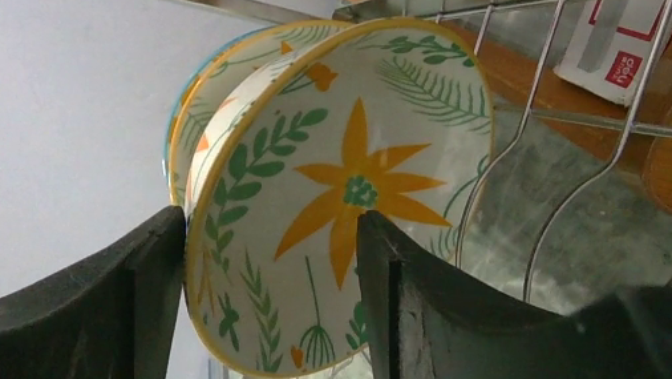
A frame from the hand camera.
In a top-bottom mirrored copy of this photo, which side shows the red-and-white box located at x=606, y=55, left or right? right
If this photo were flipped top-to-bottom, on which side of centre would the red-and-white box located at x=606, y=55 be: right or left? right
